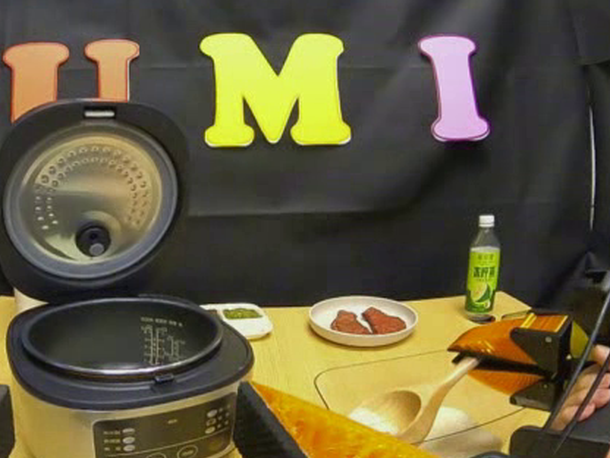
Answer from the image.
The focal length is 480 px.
In this image, the depth of the whole cooker located at (128, 383) is roughly 33 cm.
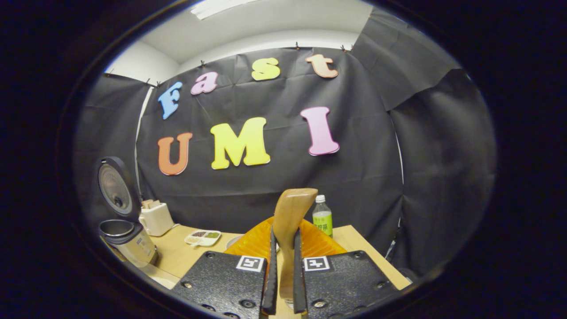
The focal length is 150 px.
In this image, the depth of the spoon located at (289, 215) is roughly 10 cm.
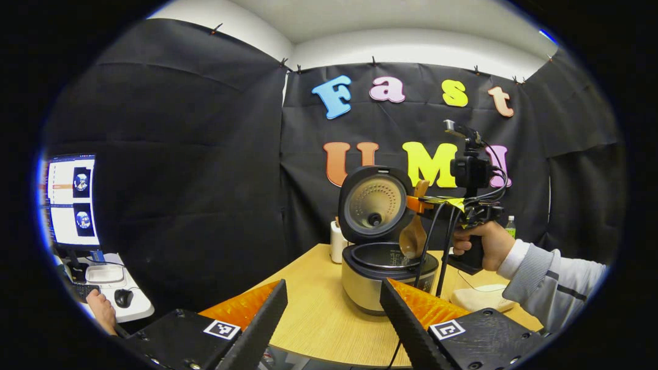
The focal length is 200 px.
In this image, the depth of the wooden table located at (317, 324) is roughly 31 cm.
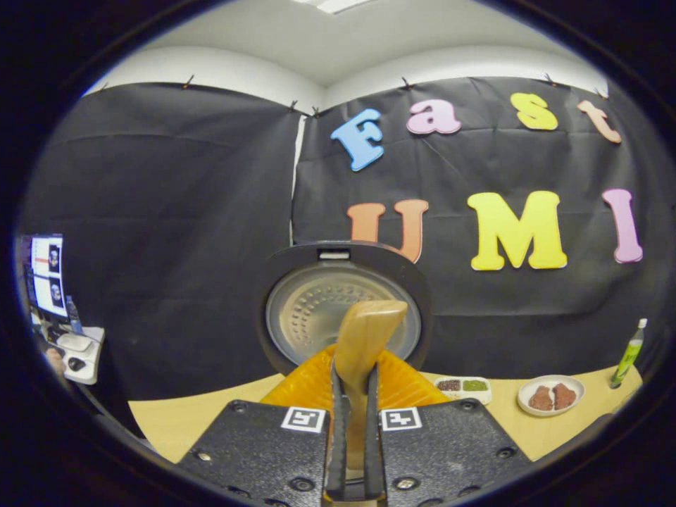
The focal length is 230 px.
In this image, the depth of the small two-part dish located at (462, 385) is roughly 43 cm.
